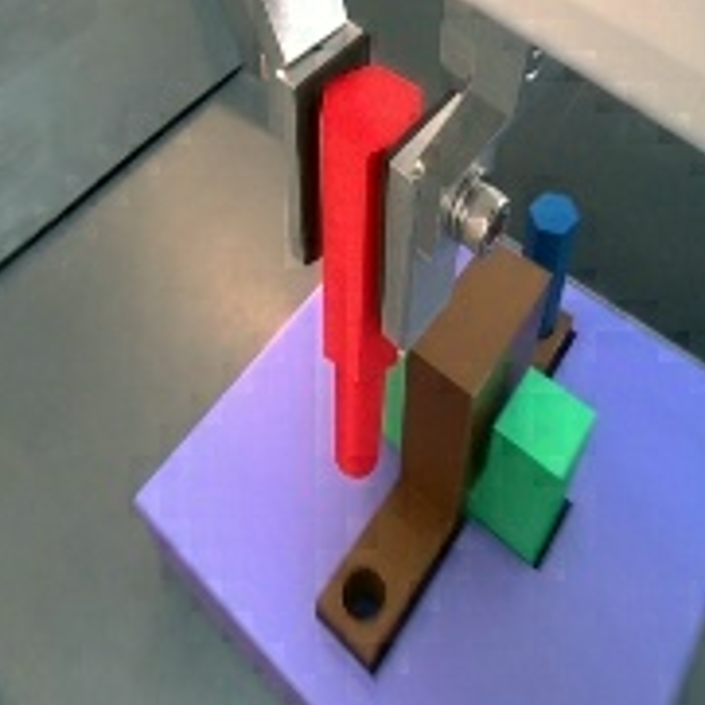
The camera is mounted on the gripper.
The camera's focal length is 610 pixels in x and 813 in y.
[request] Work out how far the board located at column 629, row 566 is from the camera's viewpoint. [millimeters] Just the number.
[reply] 271
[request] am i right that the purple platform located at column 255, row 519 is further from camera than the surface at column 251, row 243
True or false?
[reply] false
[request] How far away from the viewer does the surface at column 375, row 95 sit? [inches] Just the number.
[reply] 5.2
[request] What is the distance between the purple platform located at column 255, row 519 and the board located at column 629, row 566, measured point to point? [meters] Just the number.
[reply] 0.171
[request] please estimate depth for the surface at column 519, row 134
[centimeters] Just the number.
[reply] 41.7
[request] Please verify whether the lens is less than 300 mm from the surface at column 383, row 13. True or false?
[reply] false
